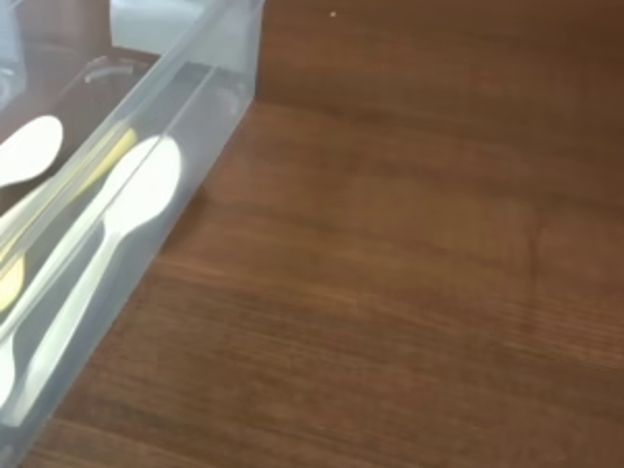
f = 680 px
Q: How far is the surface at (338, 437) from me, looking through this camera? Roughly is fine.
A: 25 centimetres, roughly.
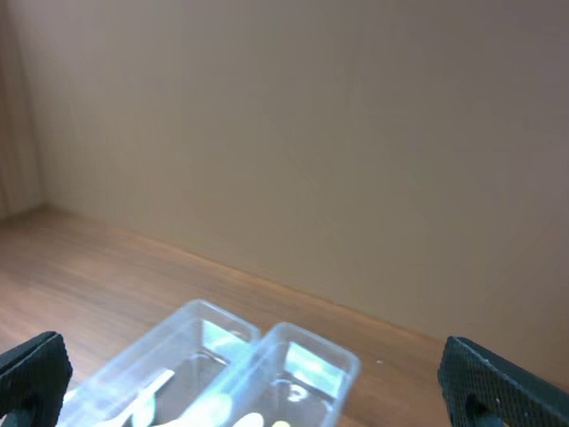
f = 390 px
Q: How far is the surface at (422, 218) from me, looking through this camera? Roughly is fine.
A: 64 centimetres, roughly.
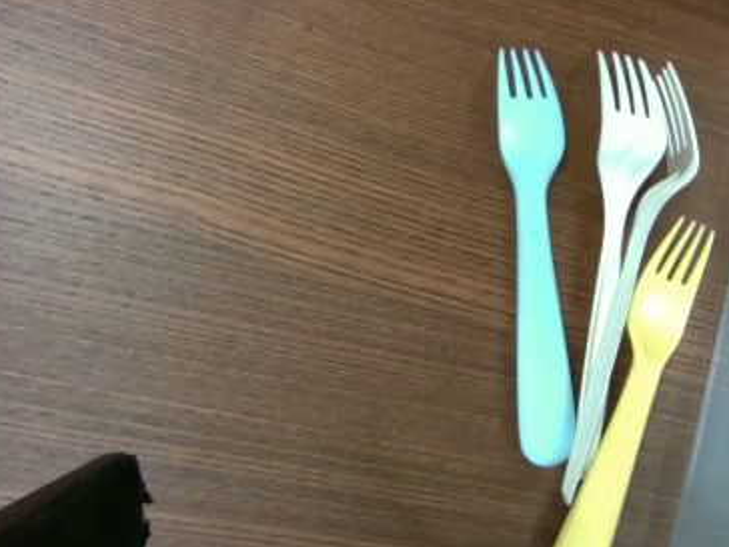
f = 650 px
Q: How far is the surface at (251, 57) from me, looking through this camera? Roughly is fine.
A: 24 centimetres, roughly.
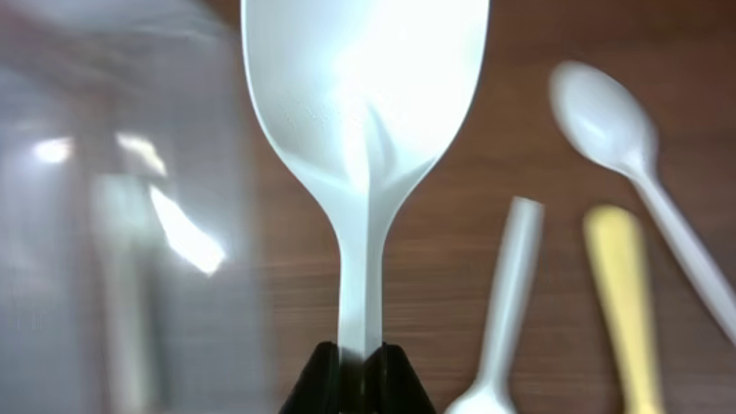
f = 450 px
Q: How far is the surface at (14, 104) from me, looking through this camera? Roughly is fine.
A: 31 centimetres, roughly.
